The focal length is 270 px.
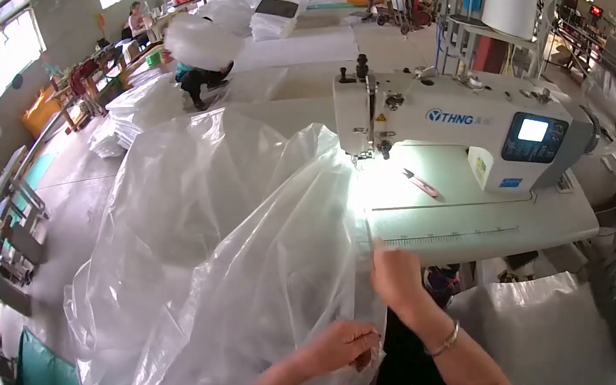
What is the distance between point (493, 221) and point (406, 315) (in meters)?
0.282

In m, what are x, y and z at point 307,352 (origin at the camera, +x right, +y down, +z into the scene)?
(-0.006, 0.196, 0.284)

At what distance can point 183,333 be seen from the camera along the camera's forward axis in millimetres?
337

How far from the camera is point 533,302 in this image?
0.545 m

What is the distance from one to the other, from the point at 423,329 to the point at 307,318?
18.6cm

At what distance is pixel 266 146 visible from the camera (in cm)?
60.1

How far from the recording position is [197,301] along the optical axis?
14.10 inches

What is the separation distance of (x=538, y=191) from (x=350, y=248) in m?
0.480

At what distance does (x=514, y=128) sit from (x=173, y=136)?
76.7cm

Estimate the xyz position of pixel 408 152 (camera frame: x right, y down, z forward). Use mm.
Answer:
(232, -95, 582)

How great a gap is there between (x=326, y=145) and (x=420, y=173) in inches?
8.24

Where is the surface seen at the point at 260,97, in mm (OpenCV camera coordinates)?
(-419, -803, 2129)

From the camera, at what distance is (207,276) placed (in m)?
0.378

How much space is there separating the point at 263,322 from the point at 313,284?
4.75 inches

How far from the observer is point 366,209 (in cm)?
49.8

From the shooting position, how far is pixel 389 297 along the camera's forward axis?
1.128ft

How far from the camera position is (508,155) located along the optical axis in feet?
1.231

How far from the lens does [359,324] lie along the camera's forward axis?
33.2 cm
